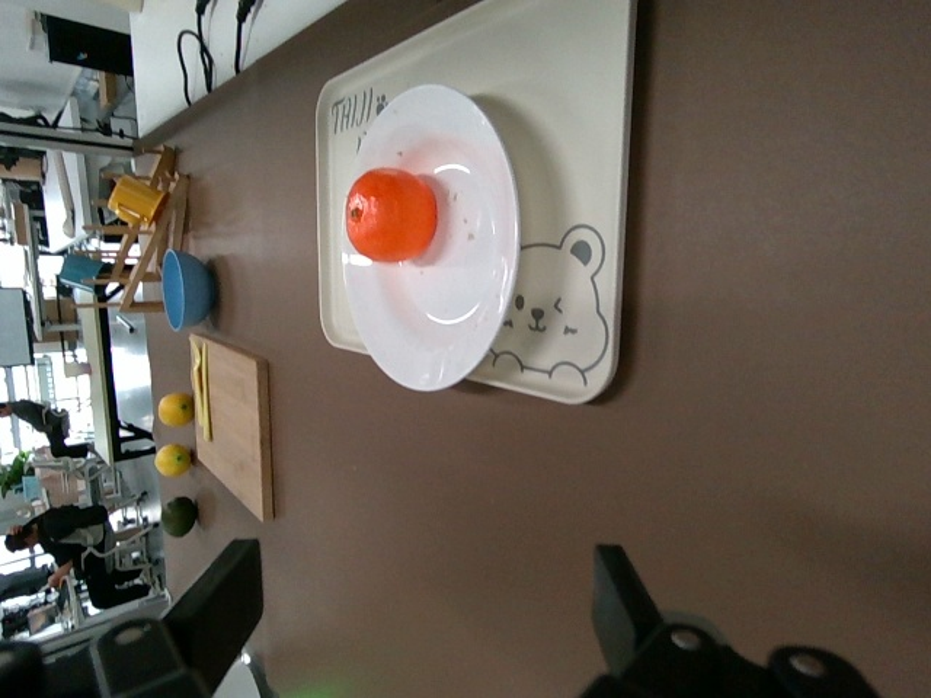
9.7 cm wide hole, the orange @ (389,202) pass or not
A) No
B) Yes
B
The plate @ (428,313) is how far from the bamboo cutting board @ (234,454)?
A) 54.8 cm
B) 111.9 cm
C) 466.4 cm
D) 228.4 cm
A
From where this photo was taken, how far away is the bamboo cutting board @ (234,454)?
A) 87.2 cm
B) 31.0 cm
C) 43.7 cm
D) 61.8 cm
A
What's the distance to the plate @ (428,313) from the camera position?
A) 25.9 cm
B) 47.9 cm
B
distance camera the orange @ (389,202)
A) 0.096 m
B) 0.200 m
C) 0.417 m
C
